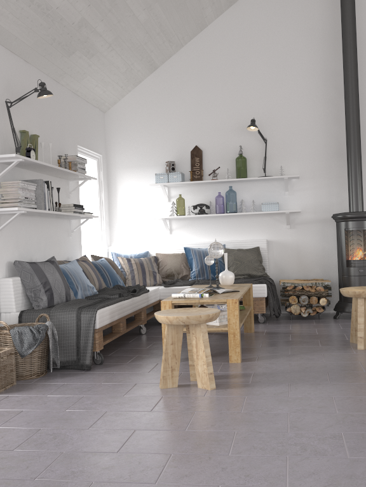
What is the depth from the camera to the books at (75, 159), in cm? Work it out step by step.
Opposite edges: (60, 157), (86, 160)
Physical span parallel to the image plane ≈ 27.1 cm
Span in pixels = √((86 − 60)² + (160 − 157)²) = 26 px
Focal length ≈ 560 px
Distance = focal length × physical span ÷ span in pixels = 560 × 27.1 ÷ 26 = 583.7 cm
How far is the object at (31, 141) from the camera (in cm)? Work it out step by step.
Opposite edges: (27, 131), (27, 156)
Physical span parallel to the image plane ≈ 23.2 cm
Span in pixels = 156 − 131 = 25 px
Distance = focal length × physical span ÷ span in pixels = 560 × 23.2 ÷ 25 = 519.7 cm
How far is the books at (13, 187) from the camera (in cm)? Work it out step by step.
Opposite edges: (0, 187), (35, 188)
Physical span parallel to the image plane ≈ 29.8 cm
Span in pixels = √((35 − 0)² + (188 − 187)²) = 35 px
Distance = focal length × physical span ÷ span in pixels = 560 × 29.8 ÷ 35 = 476.8 cm
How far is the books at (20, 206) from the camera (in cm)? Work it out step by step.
Opposite edges: (0, 205), (36, 207)
Physical span parallel to the image plane ≈ 31.0 cm
Span in pixels = √((36 − 0)² + (207 − 205)²) = 36 px
Distance = focal length × physical span ÷ span in pixels = 560 × 31.0 ÷ 36 = 482.2 cm
